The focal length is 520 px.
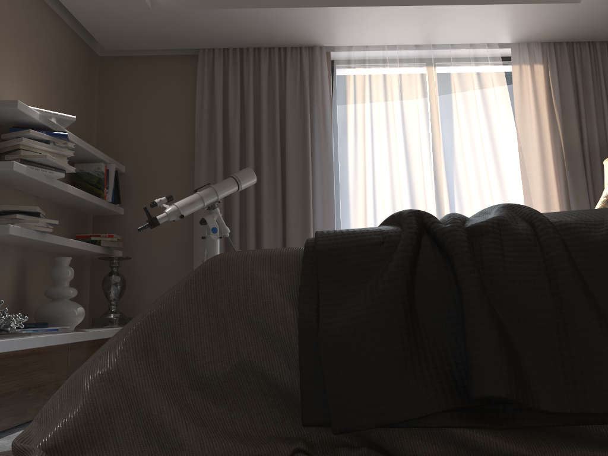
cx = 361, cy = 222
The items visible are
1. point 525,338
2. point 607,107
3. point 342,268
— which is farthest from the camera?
point 607,107

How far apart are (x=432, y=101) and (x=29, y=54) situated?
108 inches

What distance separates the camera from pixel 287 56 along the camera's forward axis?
4.08m

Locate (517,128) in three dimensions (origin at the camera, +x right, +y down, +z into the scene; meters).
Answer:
(1.22, -0.74, 4.08)

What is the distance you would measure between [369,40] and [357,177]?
108 centimetres

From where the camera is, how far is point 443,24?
3851 millimetres

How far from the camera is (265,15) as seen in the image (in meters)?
3.65

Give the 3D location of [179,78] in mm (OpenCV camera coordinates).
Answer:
(-1444, -1147, 4139)

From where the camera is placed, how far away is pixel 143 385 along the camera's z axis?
2.01 feet

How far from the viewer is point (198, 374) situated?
0.64 metres

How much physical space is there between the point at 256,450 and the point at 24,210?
273 cm

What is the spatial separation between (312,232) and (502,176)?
1523 mm

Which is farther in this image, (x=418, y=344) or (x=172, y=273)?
(x=172, y=273)

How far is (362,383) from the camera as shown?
57cm

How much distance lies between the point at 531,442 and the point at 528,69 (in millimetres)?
4066

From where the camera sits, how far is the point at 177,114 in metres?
4.09

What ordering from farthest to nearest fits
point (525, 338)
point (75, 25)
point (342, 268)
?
point (75, 25) → point (342, 268) → point (525, 338)

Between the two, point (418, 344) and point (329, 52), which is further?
point (329, 52)

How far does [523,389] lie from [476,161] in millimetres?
3630

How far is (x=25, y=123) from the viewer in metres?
2.91

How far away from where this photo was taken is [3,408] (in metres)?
2.18

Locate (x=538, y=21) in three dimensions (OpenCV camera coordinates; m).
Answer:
(1.31, -1.49, 3.87)
